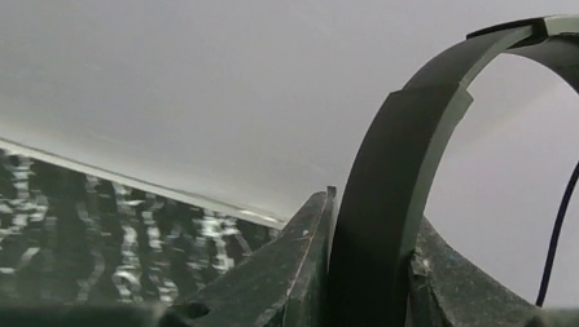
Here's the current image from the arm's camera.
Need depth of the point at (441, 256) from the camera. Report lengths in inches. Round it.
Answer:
approximately 4 in
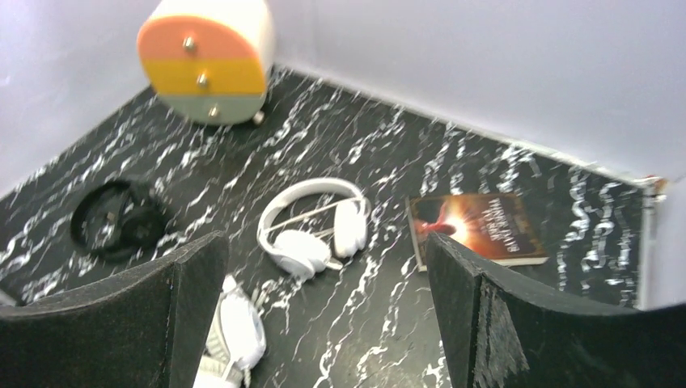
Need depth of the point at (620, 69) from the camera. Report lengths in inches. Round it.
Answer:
approximately 23 in
